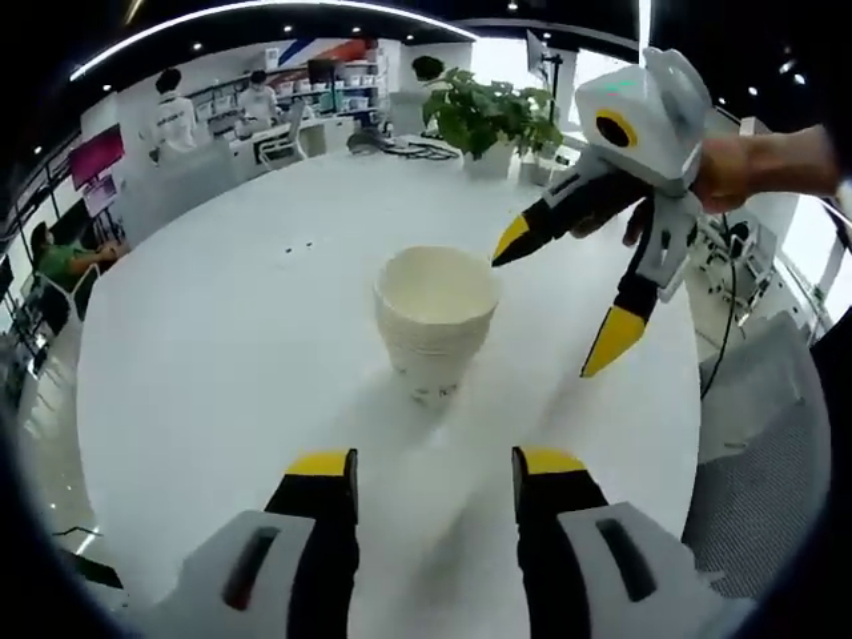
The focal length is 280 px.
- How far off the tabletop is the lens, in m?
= 0.217
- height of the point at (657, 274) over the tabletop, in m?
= 0.152
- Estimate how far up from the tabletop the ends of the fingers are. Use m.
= 0.093
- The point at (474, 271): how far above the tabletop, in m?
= 0.116
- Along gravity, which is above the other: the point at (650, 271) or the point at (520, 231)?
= point at (650, 271)
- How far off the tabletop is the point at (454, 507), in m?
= 0.000
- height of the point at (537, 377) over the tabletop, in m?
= 0.000
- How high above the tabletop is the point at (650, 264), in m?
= 0.154
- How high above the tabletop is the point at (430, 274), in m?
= 0.110
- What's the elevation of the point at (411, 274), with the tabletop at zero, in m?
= 0.111
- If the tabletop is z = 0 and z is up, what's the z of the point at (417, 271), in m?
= 0.111
